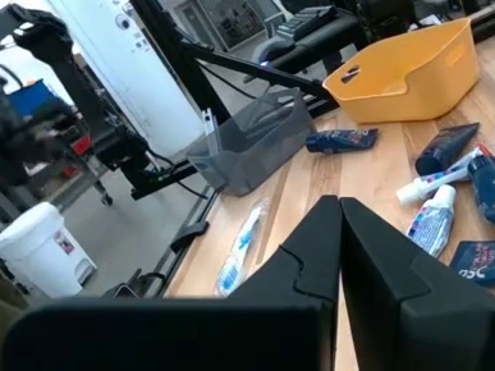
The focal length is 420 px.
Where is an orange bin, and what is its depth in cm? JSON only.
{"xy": [408, 77], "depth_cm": 49.7}
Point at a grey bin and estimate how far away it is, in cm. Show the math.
Location: (238, 155)
Endpoints: (206, 178), (306, 107)
Apparent size = sqrt((306 - 206)^2 + (178 - 107)^2) = 123 px
Real size: about 20.0 cm
Depth = focal length * real size / apparent size = 420 * 20.0 / 123 = 68.3 cm
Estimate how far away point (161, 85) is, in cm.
400.8
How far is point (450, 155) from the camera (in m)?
0.42
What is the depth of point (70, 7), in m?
3.65
